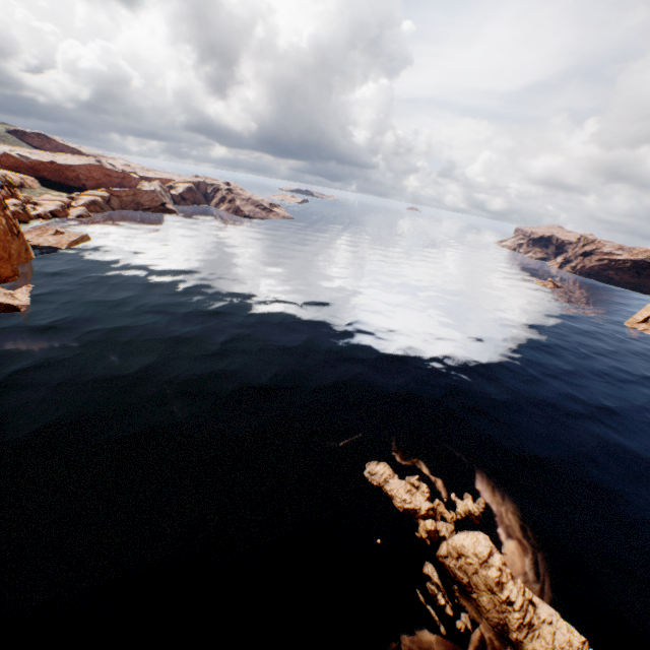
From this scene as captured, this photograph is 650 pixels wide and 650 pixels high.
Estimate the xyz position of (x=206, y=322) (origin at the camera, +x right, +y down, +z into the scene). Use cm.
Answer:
(-1691, -36, 4644)

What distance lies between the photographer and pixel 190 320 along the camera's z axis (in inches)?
1818

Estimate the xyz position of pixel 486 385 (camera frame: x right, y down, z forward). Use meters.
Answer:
(21.56, 8.04, 43.25)

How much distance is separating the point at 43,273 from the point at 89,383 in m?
33.7

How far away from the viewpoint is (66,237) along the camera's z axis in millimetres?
67750

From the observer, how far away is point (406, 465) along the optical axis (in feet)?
93.9

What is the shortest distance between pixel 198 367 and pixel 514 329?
58805 mm

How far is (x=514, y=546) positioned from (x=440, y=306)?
51935mm

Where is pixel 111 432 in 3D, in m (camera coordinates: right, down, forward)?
(-17.59, 8.81, 26.73)

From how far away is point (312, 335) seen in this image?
48.0m

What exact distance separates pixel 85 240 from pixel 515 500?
8654 cm

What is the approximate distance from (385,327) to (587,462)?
100 feet

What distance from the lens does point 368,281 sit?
3063 inches

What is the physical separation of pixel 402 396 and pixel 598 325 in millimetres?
67432

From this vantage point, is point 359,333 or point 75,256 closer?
point 359,333

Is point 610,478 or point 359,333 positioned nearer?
point 610,478

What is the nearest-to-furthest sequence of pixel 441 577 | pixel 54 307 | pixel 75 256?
1. pixel 441 577
2. pixel 54 307
3. pixel 75 256

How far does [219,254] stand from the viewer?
7850 centimetres

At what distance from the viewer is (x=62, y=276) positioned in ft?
172

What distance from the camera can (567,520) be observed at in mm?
26156

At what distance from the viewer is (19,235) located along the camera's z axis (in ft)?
174

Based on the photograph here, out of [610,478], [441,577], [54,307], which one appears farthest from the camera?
[54,307]

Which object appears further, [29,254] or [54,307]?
[29,254]
